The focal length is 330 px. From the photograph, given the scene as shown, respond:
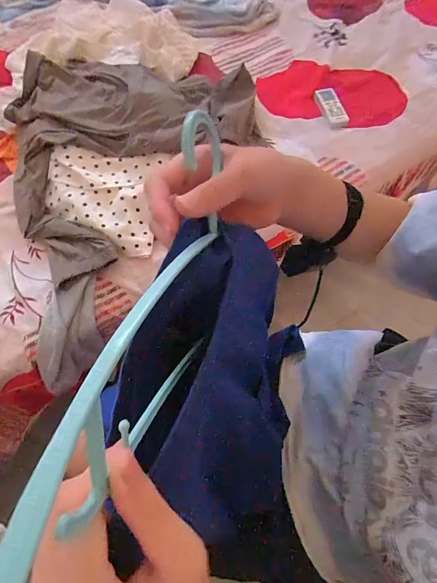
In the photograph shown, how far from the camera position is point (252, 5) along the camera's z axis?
1.011m

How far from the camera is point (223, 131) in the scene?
0.756m

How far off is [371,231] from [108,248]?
454 mm

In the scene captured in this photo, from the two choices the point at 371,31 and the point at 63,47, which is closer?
the point at 63,47

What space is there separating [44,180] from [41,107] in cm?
16.0

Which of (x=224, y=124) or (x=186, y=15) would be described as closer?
(x=224, y=124)

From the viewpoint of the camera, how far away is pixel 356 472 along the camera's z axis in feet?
1.227

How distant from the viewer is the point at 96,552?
144mm

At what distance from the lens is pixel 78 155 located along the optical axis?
0.667m

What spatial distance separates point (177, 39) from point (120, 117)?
17.73 inches

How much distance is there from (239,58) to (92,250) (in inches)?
30.20

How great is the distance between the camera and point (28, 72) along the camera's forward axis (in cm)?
68.5

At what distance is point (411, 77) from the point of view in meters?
0.904

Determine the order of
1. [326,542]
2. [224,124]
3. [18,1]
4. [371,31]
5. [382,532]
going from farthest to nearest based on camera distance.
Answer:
1. [18,1]
2. [371,31]
3. [224,124]
4. [326,542]
5. [382,532]

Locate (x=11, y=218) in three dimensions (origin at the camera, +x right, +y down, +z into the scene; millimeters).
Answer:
(-449, -156, 697)

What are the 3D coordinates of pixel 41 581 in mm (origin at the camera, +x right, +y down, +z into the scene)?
(-72, 118, 131)

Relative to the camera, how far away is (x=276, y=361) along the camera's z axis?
0.468m

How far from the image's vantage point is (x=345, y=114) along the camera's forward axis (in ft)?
2.734

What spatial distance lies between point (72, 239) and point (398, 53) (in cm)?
101.6

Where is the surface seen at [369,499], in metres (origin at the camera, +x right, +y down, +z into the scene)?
(0.160, 0.223, 0.356)

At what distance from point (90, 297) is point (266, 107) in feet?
2.070

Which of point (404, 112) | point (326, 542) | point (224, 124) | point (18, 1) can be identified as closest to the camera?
point (326, 542)
